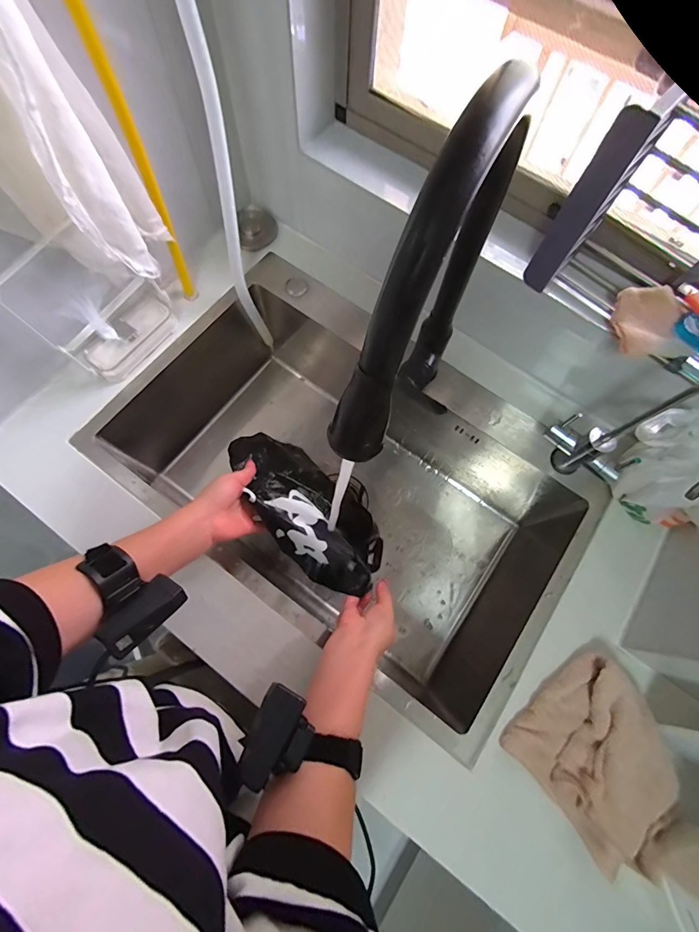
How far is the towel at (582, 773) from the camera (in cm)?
42.9
